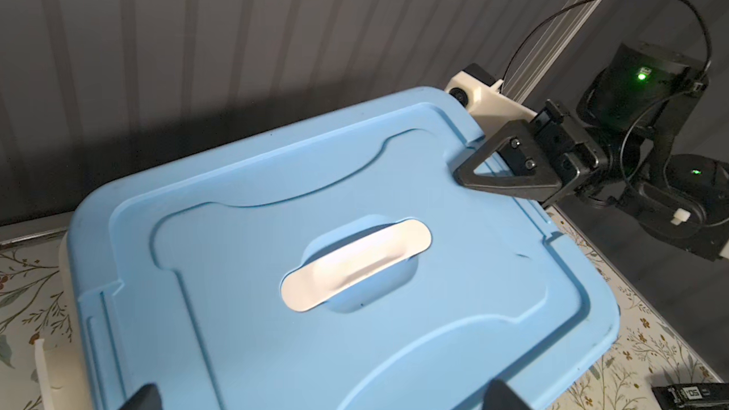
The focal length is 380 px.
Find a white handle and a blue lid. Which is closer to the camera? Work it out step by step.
White handle: pixel (340, 268), depth ≈ 25.3 cm
Blue lid: pixel (322, 406), depth ≈ 21.2 cm
Depths: 21.2 < 25.3
Answer: blue lid
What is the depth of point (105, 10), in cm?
33.1
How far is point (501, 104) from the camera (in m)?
0.37
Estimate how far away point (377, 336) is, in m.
0.24
